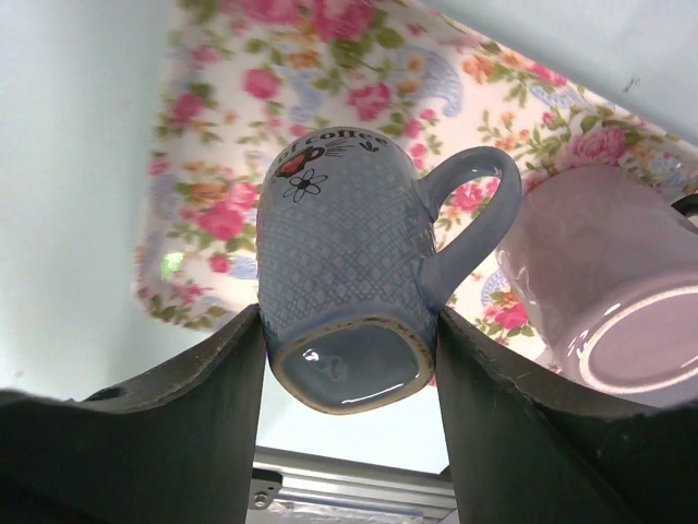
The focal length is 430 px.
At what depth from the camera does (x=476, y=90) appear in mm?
198

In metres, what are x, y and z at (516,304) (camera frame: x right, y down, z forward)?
(0.109, 0.026, 0.285)

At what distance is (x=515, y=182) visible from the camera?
13.8 cm

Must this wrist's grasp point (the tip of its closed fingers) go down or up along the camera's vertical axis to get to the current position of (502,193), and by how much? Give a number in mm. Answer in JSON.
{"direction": "up", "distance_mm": 39}

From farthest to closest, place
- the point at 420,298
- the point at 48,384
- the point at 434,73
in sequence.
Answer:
the point at 48,384
the point at 434,73
the point at 420,298

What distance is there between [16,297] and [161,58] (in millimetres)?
188

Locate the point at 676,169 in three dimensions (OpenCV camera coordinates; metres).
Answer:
(0.176, -0.052, 0.229)

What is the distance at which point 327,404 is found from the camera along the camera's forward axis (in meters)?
0.131

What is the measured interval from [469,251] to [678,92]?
0.550 feet

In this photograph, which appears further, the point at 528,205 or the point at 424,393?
the point at 424,393

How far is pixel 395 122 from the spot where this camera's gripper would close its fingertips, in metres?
0.104

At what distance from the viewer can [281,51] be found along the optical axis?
0.184 m

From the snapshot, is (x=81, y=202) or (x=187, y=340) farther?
(x=187, y=340)

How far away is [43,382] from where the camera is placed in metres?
0.321

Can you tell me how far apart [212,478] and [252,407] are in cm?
3.3

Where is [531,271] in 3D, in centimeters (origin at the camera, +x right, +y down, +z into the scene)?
(9.0, 0.3, 21.5)

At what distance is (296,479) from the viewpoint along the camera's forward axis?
0.431 m

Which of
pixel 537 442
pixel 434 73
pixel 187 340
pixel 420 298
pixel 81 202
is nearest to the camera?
pixel 537 442

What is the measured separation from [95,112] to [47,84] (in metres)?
0.021

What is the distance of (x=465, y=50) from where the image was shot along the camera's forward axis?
186 millimetres

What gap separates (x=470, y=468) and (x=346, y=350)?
0.043 meters

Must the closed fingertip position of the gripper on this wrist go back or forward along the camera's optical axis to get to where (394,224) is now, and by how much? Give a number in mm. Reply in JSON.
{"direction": "back", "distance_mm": 21}

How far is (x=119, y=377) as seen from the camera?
12.61 inches

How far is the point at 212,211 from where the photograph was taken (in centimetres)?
23.2

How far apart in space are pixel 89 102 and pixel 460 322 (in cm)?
19.3

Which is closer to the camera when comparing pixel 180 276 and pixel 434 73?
pixel 434 73

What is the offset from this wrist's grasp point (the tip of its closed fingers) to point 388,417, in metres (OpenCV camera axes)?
(0.032, 0.116, 0.221)
